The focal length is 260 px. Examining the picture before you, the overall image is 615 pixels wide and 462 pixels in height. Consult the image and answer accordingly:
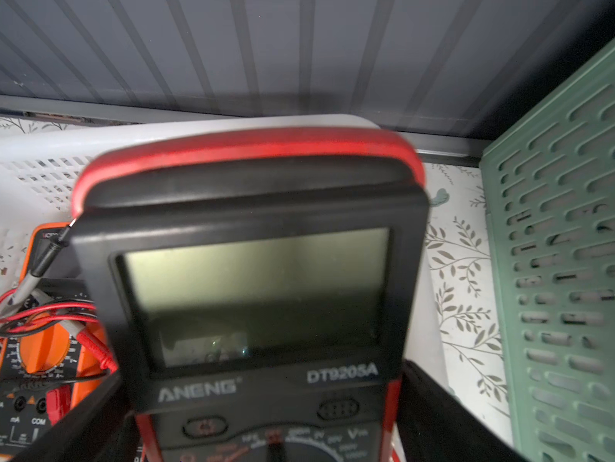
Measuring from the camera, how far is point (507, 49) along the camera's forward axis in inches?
8.98

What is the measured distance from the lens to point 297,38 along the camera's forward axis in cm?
22.7

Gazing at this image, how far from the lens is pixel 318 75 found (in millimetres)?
257

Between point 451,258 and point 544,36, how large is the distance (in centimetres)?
17.2

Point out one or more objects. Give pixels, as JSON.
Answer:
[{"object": "red-and-black multimeter", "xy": [255, 279]}]

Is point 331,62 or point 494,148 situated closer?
point 331,62

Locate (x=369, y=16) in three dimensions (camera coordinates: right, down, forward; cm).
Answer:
(4.7, -15.7, 21.0)

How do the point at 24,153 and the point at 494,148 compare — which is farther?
the point at 494,148

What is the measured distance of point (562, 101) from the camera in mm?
206

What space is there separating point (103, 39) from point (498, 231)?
0.411m

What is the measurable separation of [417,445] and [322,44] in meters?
0.261

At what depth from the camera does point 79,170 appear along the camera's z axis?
0.191m

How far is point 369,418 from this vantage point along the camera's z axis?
75 millimetres

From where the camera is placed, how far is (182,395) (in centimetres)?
6.1

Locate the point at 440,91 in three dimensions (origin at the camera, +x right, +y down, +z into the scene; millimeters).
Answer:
(124, -124, 264)

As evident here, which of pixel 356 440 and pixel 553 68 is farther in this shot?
pixel 553 68

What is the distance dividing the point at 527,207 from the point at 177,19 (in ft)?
1.073

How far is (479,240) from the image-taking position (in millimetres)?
270
